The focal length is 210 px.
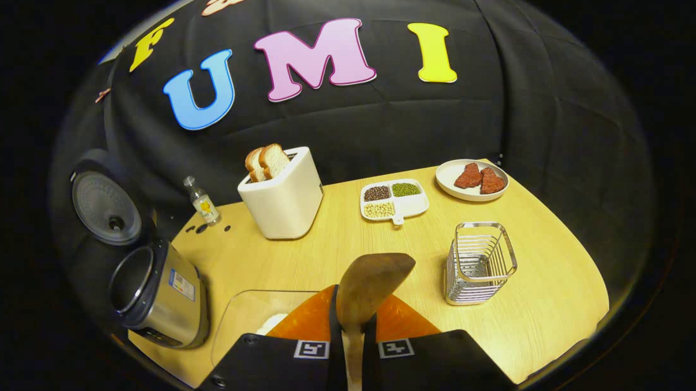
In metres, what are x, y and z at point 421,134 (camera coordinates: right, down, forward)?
(0.262, -0.247, 0.670)

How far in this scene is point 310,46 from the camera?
1.541ft

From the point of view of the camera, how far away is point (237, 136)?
0.60 meters

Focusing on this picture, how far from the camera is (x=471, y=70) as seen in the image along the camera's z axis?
53.7cm

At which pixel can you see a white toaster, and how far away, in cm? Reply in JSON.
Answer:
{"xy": [282, 198], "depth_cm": 38.2}

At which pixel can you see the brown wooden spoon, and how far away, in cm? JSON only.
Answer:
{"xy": [371, 284], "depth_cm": 8.5}

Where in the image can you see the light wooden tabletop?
(552, 306)

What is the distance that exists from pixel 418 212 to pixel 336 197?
0.779 ft

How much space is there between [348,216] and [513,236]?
14.56 inches

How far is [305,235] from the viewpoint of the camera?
45.1 cm

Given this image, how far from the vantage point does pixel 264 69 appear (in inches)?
19.28

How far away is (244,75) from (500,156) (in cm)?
111.2

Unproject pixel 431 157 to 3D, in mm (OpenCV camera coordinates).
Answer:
(318, -164, 723)

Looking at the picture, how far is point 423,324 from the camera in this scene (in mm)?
78

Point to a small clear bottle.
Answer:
(202,202)

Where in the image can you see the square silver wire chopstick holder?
(479,262)

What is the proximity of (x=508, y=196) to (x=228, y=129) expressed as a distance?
0.86m

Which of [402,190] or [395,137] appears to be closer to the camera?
[402,190]

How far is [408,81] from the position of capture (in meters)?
0.57

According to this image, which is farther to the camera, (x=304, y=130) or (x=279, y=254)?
(x=304, y=130)

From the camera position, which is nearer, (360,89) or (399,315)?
(399,315)

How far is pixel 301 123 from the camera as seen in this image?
0.61m
